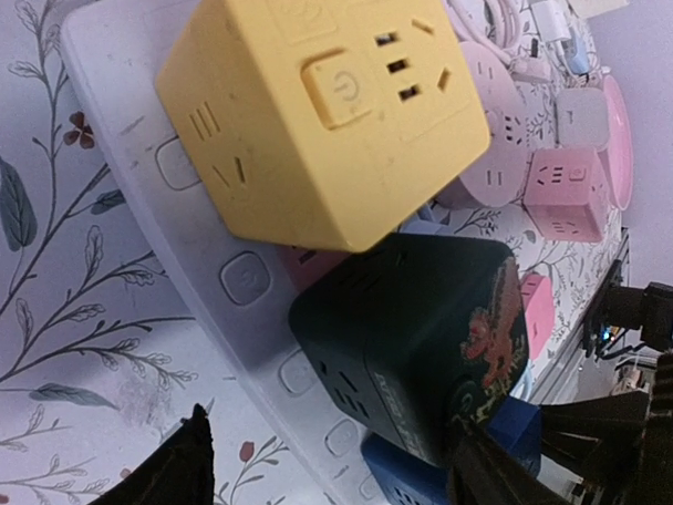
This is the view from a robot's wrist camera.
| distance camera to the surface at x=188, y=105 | 8.3 cm |
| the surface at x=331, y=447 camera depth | 14.5 cm |
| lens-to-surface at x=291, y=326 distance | 12.4 cm |
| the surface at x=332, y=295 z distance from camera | 11.5 cm |
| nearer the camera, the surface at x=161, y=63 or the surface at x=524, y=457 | the surface at x=161, y=63 |
